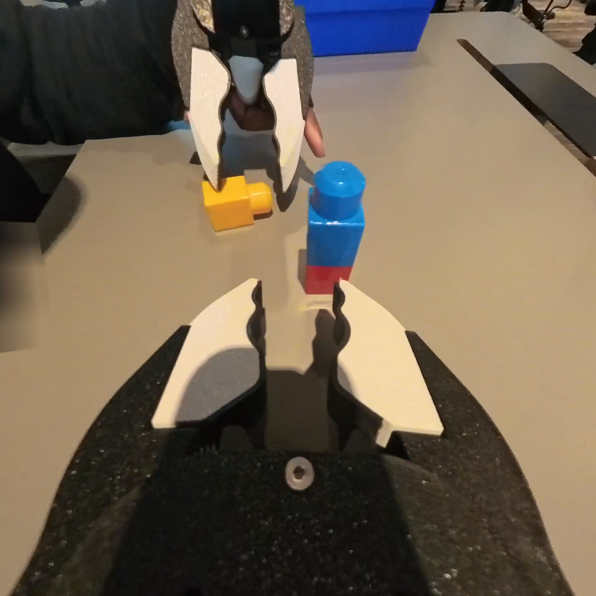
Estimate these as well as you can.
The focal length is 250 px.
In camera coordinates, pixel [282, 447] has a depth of 15.0 cm.
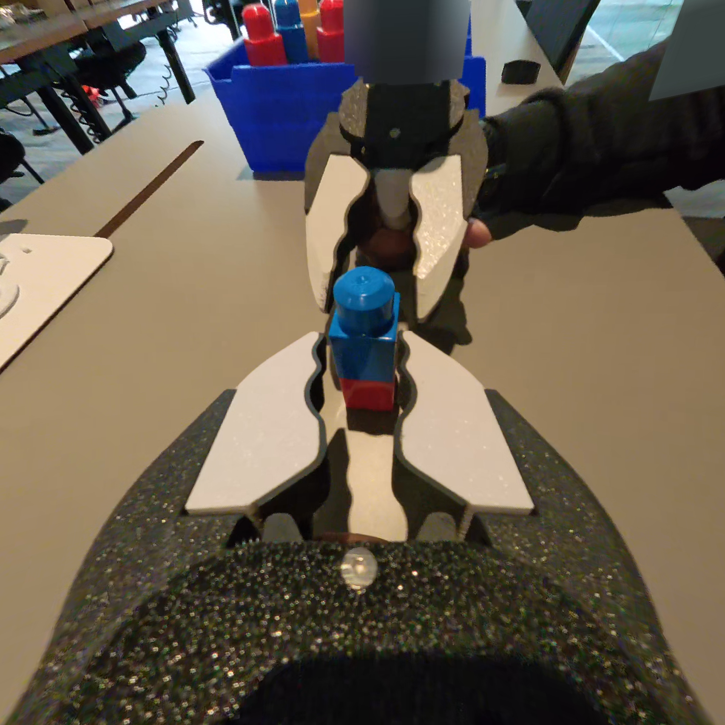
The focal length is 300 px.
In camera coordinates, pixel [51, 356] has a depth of 24.3 cm.
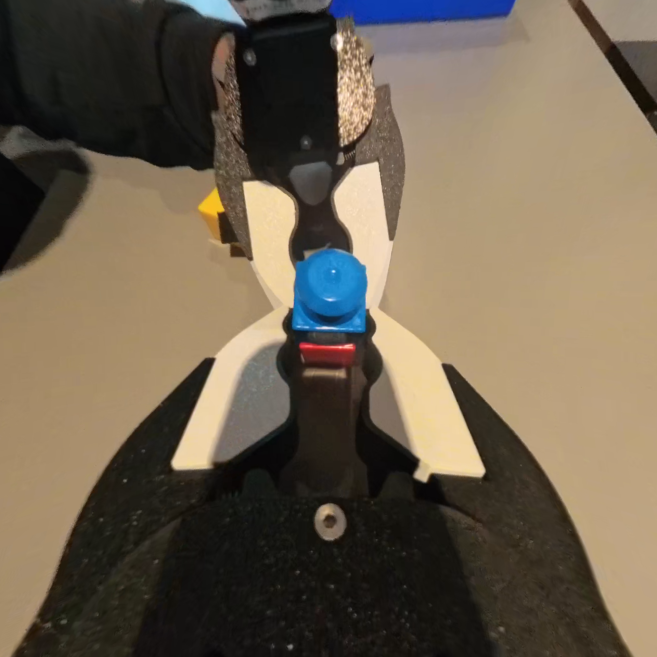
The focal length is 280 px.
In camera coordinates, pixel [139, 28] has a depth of 20.0 cm.
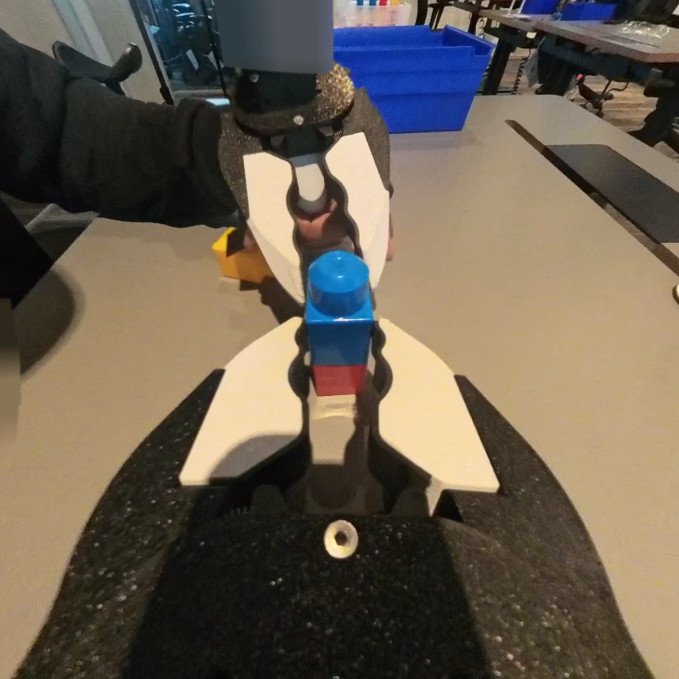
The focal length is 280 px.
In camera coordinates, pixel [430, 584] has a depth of 4.3 cm.
